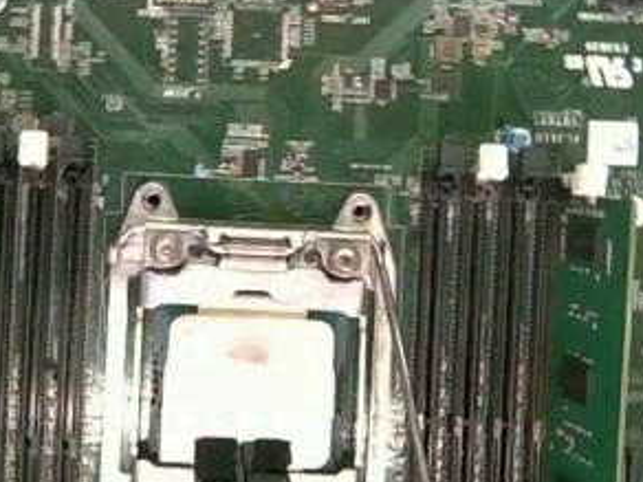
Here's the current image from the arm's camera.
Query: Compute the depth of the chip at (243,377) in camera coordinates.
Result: Somewhere near 22.9 cm.
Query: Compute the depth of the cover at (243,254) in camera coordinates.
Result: Somewhere near 22.9 cm.
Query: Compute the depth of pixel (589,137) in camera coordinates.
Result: Somewhere near 24.3 cm.
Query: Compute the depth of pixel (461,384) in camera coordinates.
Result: Somewhere near 24.3 cm.
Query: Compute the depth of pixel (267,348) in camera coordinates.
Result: Somewhere near 23.0 cm.
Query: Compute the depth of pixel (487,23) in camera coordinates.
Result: Somewhere near 23.7 cm.
